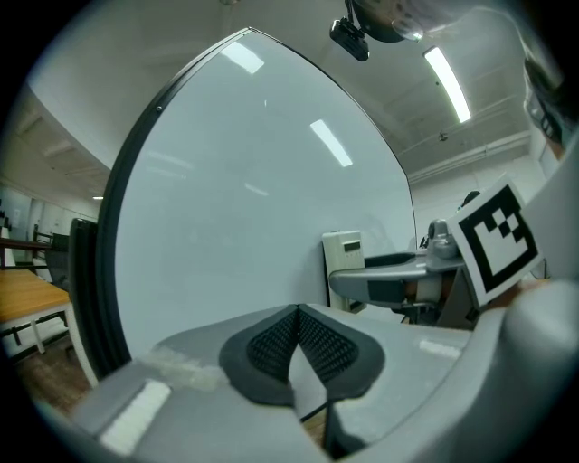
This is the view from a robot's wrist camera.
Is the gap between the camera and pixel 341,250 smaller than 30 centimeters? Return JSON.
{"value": true}
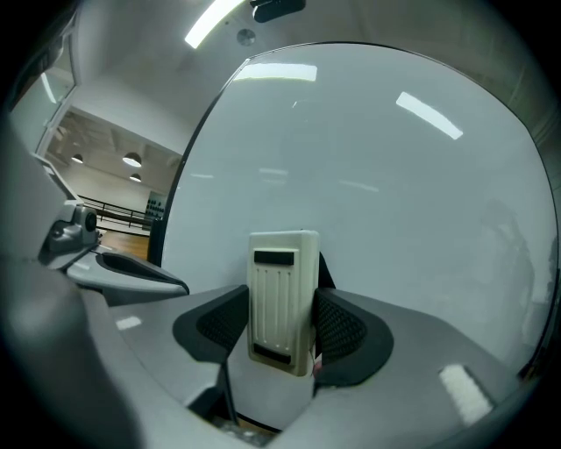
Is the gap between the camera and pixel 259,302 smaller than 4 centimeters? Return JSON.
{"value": false}
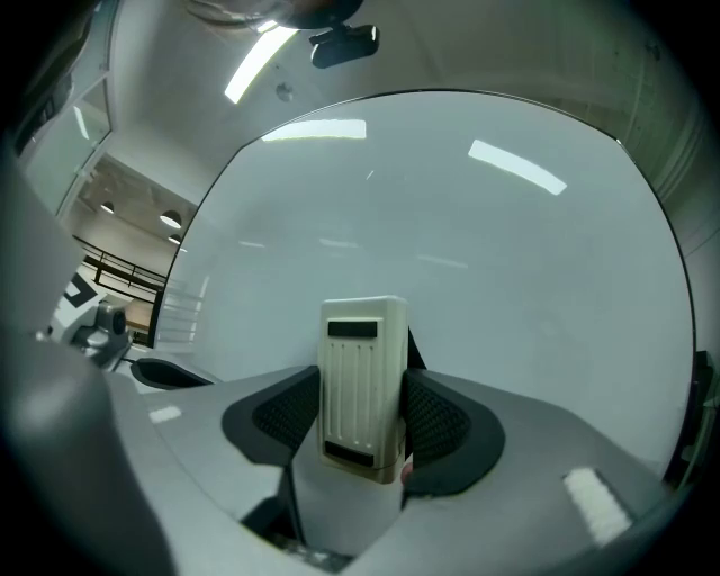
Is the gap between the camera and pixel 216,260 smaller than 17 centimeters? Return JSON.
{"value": false}
